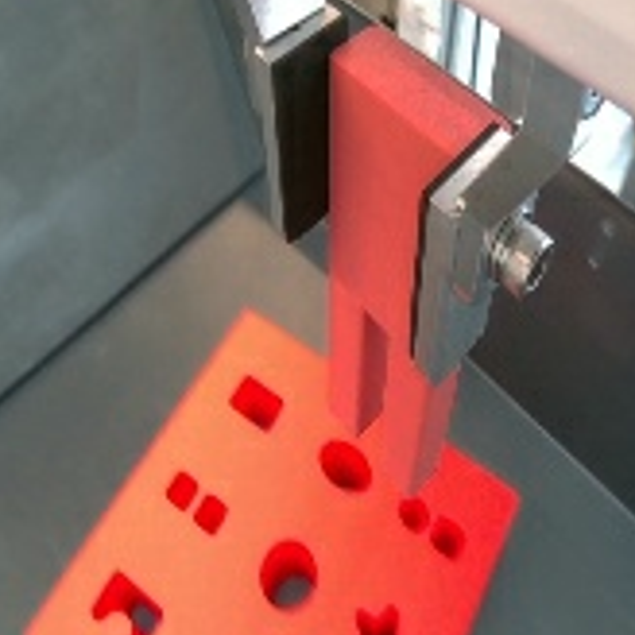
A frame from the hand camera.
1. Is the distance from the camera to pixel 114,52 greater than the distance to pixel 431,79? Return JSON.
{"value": true}
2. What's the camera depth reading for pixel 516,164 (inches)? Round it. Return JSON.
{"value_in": 4}
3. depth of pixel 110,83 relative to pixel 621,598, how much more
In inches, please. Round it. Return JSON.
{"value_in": 6}
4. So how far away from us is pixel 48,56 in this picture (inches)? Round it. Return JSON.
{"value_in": 21}
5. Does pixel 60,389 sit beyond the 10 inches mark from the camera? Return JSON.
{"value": true}
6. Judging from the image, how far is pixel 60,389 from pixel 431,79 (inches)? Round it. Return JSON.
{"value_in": 18}
